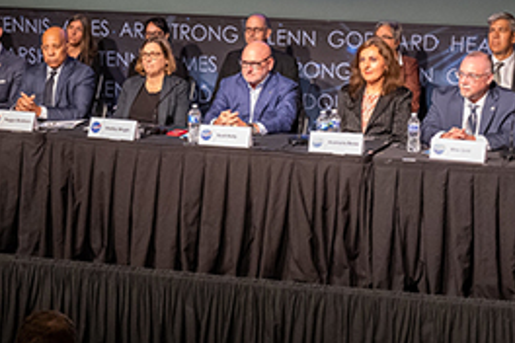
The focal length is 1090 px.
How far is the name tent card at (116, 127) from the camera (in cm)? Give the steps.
Edges: (87, 128), (139, 131)
Real size ≈ 23.8 cm
Size in the image = √((139 - 87)² + (131 - 128)²) = 52 px
Depth = focal length × real size / size in the image = 1090 × 23.8 / 52 = 498.9 cm
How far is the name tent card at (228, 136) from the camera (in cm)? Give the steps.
Edges: (199, 134), (253, 138)
Real size ≈ 24.0 cm
Size in the image = √((253 - 199)² + (138 - 134)²) = 54 px
Depth = focal length × real size / size in the image = 1090 × 24.0 / 54 = 484.4 cm
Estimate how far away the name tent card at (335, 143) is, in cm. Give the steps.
Edges: (307, 142), (364, 144)
Real size ≈ 24.3 cm
Size in the image = √((364 - 307)² + (144 - 142)²) = 57 px
Depth = focal length × real size / size in the image = 1090 × 24.3 / 57 = 464.7 cm
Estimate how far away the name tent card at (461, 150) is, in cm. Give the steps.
Edges: (429, 145), (487, 151)
Real size ≈ 24.2 cm
Size in the image = √((487 - 429)² + (151 - 145)²) = 58 px
Depth = focal length × real size / size in the image = 1090 × 24.2 / 58 = 454.8 cm
